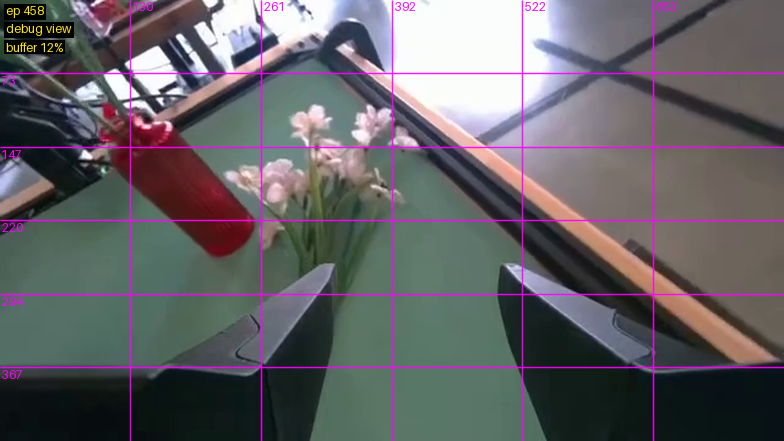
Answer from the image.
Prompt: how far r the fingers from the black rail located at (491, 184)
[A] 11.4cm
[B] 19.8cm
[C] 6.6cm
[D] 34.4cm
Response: [B]

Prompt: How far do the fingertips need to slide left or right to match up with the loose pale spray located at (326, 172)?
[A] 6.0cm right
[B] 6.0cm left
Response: [B]

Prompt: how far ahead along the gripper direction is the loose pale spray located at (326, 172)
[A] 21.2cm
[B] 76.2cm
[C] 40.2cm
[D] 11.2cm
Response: [A]

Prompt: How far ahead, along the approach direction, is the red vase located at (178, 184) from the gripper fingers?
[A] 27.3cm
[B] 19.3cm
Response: [B]

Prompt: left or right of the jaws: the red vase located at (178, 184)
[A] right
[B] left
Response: [B]

